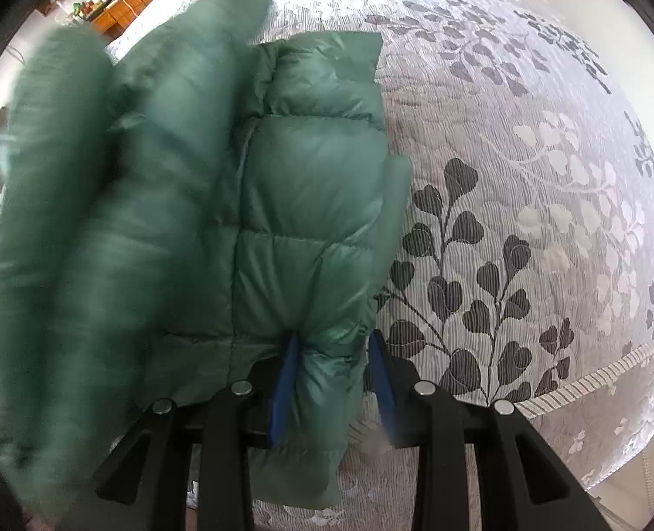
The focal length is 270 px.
Which of the point at (354, 245) or the point at (473, 355) is the shorter distance from the camera?

the point at (354, 245)

Which of the point at (498, 105) or the point at (406, 450) is the shorter distance from the camera?

the point at (406, 450)

Which of the point at (315, 196) or the point at (398, 319) is the shorter distance from the camera?

the point at (315, 196)

Please report the distance between the lens and the point at (502, 306).

about 13.9 cm

How far off is the point at (473, 355) from the point at (315, 196)?

about 12.8 cm

